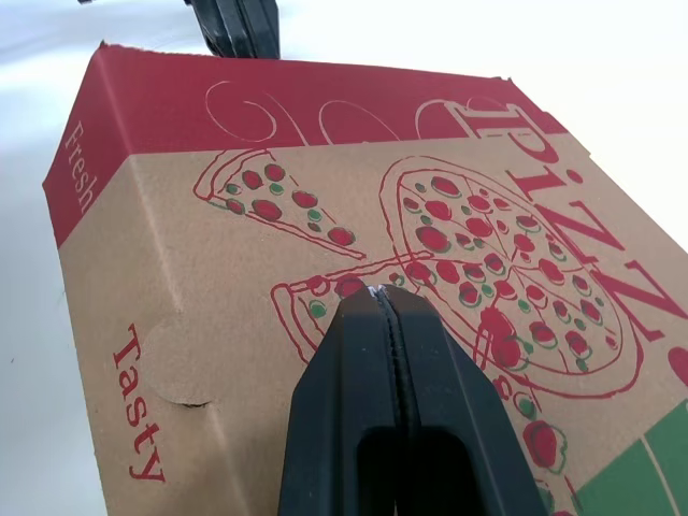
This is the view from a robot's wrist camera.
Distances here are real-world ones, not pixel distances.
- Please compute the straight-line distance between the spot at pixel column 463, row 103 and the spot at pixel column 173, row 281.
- Close to 16.3cm.
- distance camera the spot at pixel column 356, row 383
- Somewhere near 6.5cm.
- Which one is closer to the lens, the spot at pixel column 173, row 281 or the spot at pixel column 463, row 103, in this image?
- The spot at pixel column 173, row 281, I think.
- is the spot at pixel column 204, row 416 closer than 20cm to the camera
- Yes
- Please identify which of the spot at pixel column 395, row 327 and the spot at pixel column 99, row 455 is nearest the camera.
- The spot at pixel column 395, row 327 is nearer the lens.
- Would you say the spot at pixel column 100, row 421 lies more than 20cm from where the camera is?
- No
